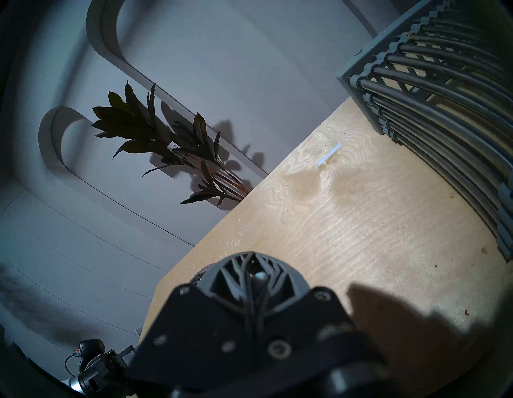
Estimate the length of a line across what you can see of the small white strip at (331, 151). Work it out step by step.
Physical size ≈ 4.4 cm
Edges: (317, 164), (341, 143)
Size in the image = sqrt((341 - 317)^2 + (164 - 143)^2) = 32 px
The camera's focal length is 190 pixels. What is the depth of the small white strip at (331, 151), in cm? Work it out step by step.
Depth = focal length * physical size / size in the image = 190 * 4.4 / 32 = 26.1 cm
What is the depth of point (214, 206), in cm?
201.4
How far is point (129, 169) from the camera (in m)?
1.76
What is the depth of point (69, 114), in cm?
142.8
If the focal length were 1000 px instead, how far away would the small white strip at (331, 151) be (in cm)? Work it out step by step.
Depth = focal length * physical size / size in the image = 1000 * 4.4 / 32 = 137.5 cm
